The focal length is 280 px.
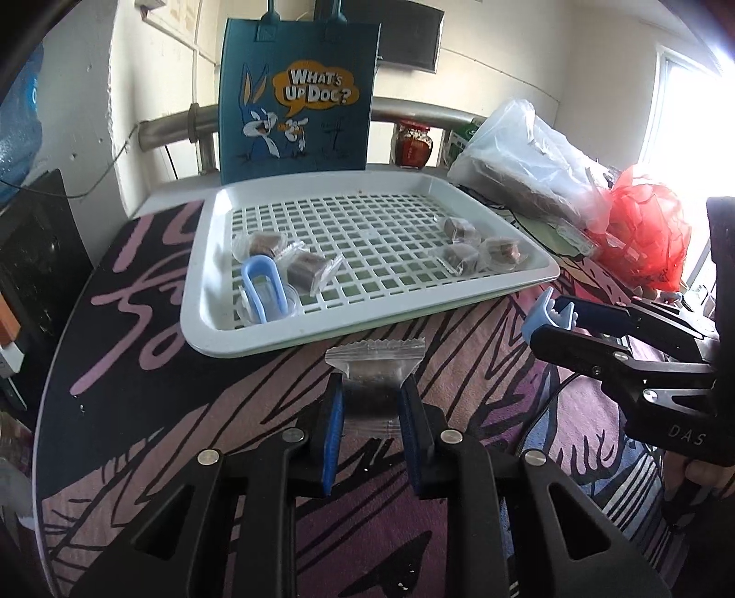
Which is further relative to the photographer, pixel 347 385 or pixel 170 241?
pixel 170 241

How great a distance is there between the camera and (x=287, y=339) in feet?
0.440

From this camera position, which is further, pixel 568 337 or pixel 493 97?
pixel 493 97

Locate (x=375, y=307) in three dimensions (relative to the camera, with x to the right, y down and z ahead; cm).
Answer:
(0.3, -0.1, 15.5)

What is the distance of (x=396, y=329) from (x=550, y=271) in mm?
159

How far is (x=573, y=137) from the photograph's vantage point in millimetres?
1519

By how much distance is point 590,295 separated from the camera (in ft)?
0.874

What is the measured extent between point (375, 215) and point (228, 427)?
0.256 meters

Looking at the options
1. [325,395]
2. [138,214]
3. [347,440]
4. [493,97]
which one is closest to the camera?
[325,395]

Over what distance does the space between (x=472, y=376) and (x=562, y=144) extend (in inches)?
18.73

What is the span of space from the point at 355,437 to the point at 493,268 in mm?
195

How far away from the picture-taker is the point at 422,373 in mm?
172

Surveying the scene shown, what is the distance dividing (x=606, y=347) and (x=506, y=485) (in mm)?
82

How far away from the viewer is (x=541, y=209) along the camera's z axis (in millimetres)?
390

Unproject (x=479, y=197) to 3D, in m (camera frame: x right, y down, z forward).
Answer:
(0.193, -0.194, 0.440)

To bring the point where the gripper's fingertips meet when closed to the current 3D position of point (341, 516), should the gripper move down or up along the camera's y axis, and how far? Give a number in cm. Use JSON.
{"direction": "down", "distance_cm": 6.1}

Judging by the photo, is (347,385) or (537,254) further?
(537,254)

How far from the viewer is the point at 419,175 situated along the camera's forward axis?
374mm

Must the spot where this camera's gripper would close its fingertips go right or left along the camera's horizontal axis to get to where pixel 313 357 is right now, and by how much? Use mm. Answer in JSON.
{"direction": "left", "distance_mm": 34}

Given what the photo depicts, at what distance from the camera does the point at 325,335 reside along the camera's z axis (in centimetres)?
14.2

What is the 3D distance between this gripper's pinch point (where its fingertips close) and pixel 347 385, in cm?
2.5

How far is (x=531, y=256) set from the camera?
0.253 m

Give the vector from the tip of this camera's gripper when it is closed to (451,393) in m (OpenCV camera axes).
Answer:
(0.051, 0.017, 0.032)

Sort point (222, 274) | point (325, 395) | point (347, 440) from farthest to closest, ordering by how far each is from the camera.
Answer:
1. point (222, 274)
2. point (347, 440)
3. point (325, 395)

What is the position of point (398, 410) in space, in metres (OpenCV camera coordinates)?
(0.011, 0.039, 0.105)

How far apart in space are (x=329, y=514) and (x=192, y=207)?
1.214ft

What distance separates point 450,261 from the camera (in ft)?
0.754
